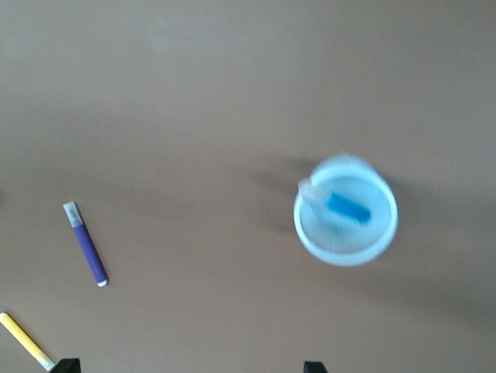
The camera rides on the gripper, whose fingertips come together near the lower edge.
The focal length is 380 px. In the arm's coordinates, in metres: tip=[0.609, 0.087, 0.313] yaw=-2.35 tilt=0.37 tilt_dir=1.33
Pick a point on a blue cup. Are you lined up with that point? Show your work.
Blue cup: at (346, 213)
Going straight down, the gripper lands at: (292, 207)
Error right in the picture ~ 0.061 m
Error up in the picture ~ 0.012 m
Picture right, in the arm's axes = (cos(yaw), sin(yaw)) = (cos(-2.35), sin(-2.35)) = (-0.703, -0.711)
Picture up, in the arm's axes = (-sin(yaw), cos(yaw)) = (0.711, -0.703)
Move = error right * picture right + error up * picture up = 0.061 * (-0.703, -0.711) + 0.012 * (0.711, -0.703) = (-0.034, -0.052) m
Target = tip + move = (0.609, 0.087) + (-0.034, -0.052) = (0.575, 0.035) m
Length of the move = sqrt((-0.034)**2 + (-0.052)**2) = 0.062 m
Lined up (within 0.02 m)? 0.062 >= 0.02, so no
